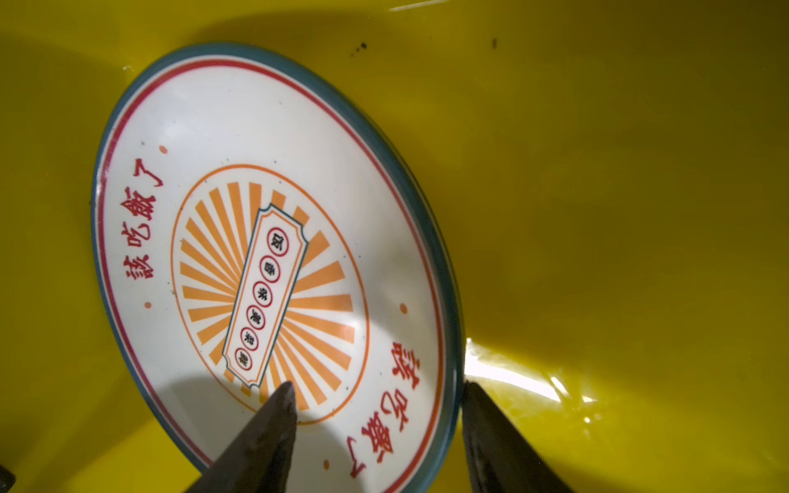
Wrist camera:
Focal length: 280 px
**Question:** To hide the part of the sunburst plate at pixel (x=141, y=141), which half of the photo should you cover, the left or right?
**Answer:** left

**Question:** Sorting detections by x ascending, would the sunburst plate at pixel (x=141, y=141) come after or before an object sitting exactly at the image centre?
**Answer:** before

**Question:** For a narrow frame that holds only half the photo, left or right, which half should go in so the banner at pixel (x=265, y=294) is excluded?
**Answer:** right

